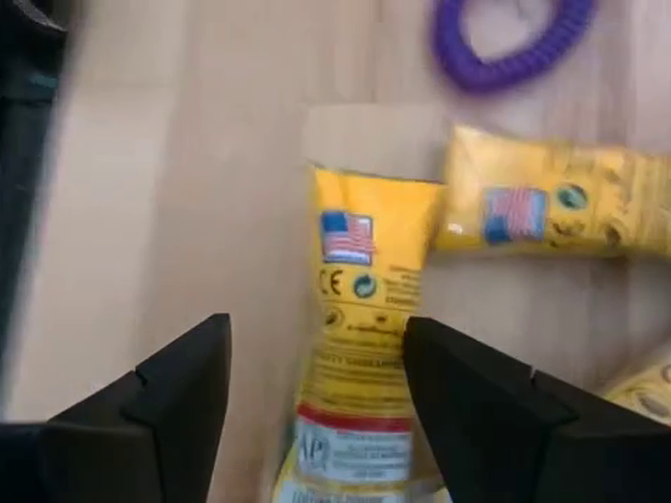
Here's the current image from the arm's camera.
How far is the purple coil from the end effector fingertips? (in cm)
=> 9.1 centimetres.
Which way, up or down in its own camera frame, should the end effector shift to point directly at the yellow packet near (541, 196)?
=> Up.
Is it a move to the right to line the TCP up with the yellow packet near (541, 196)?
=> Yes.
